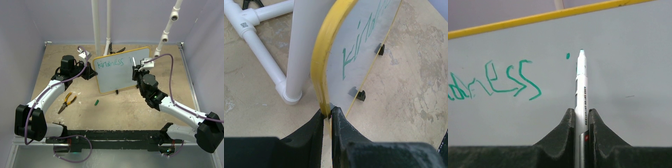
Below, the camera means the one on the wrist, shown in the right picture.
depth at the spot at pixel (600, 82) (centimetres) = 20
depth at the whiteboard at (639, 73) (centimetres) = 19
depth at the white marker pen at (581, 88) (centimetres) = 14
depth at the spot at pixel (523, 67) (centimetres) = 20
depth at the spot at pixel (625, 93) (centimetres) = 20
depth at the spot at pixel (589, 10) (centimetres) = 17
